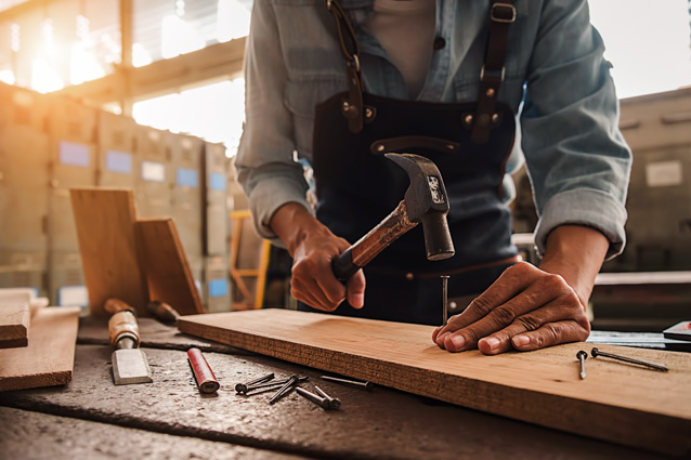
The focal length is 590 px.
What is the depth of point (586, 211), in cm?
90.5
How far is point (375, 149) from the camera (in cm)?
104.3
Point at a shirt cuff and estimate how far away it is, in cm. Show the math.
Location: (584, 215)
Endpoints: (540, 215), (625, 220)
Size in the image = sqrt((625 - 540)**2 + (220 - 215)**2) = 85 px
Physical size ~ 13.1 cm
Distance from the camera = focal length * physical size / size in the image = 590 * 13.1 / 85 = 90.9 cm
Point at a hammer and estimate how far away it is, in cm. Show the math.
Location: (406, 218)
Endpoints: (344, 280), (442, 181)
Size in the image = sqrt((442 - 344)**2 + (280 - 181)**2) = 139 px
Physical size ~ 17.0 cm
Distance from the camera = focal length * physical size / size in the image = 590 * 17.0 / 139 = 72.2 cm
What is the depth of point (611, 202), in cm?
91.4
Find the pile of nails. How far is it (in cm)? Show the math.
Location: (294, 384)
Endpoints: (235, 385), (370, 390)
Size in the image = sqrt((370 - 235)**2 + (390 - 385)**2) = 135 px
Physical size ~ 14.9 cm
Distance from the camera = focal length * physical size / size in the image = 590 * 14.9 / 135 = 65.1 cm
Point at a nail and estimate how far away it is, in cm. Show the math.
Location: (628, 359)
Endpoints: (590, 351), (668, 369)
Size in the image = sqrt((668 - 590)**2 + (369 - 351)**2) = 80 px
Physical size ~ 9.0 cm
Distance from the camera = focal length * physical size / size in the image = 590 * 9.0 / 80 = 66.4 cm
